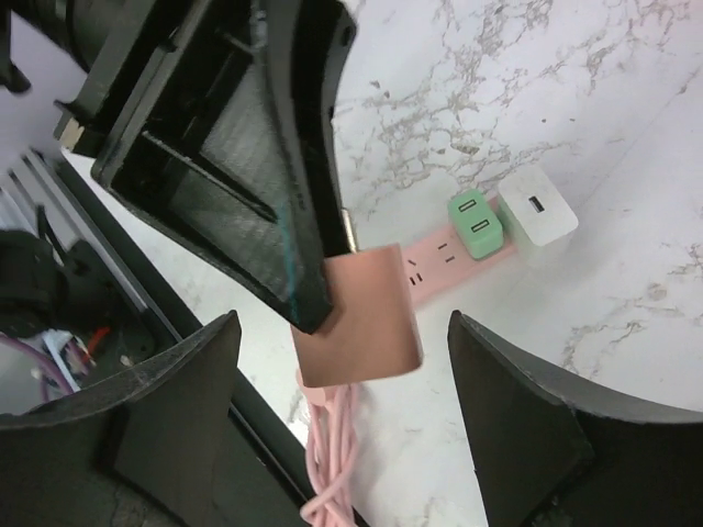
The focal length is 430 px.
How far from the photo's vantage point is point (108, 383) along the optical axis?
3.54 inches

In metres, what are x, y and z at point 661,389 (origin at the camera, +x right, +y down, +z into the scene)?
(0.220, 0.088, 0.300)

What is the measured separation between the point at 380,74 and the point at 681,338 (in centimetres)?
35.9

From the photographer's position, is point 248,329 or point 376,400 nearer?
point 376,400

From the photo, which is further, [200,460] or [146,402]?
[200,460]

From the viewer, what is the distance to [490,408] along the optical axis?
10.5cm

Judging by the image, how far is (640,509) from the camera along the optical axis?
0.057m

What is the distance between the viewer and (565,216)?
10.77 inches

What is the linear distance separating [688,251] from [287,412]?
0.347 m

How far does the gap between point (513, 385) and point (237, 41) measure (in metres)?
0.121

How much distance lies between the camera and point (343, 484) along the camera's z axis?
316mm

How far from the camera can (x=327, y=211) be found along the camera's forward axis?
0.158 meters

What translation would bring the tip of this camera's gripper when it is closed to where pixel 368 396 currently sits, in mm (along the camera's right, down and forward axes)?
(18, 93, 218)

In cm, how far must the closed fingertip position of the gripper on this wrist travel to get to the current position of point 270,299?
2.9

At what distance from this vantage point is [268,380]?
0.402 metres

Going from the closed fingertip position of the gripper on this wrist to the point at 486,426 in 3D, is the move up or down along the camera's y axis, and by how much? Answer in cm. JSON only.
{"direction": "down", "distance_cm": 2.1}

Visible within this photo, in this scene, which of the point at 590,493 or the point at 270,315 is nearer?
the point at 590,493

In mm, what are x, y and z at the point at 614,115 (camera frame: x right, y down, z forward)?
(225, -126, 361)

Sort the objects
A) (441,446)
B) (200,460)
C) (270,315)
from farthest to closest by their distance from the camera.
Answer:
1. (270,315)
2. (441,446)
3. (200,460)

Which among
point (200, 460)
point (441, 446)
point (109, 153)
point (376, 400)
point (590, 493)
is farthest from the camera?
point (376, 400)

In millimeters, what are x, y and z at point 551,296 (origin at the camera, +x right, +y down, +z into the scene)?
(161, 26, 340)

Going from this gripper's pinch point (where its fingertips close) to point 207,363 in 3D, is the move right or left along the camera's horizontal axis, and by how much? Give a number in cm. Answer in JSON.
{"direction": "left", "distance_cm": 3.6}

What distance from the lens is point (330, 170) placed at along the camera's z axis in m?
0.159

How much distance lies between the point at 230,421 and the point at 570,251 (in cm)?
33.5

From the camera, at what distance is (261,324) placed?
16.53 inches

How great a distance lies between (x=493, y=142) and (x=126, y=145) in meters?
0.337

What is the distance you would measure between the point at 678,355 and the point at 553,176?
6.48 inches
